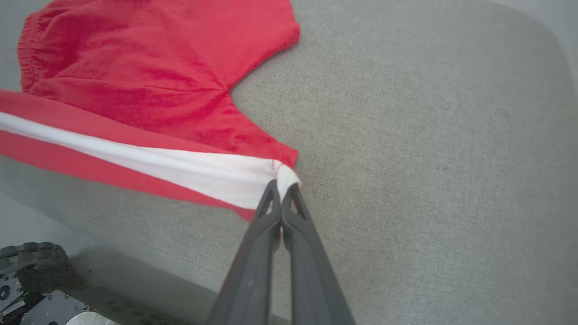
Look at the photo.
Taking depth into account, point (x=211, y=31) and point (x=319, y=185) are 216 mm apart.
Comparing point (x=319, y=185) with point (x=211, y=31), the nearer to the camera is point (x=319, y=185).
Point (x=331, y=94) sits 234 mm from the camera.
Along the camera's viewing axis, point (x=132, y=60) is 236 mm out.
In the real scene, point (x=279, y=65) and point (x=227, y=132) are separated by 101 mm, point to point.
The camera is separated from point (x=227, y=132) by 211 mm.
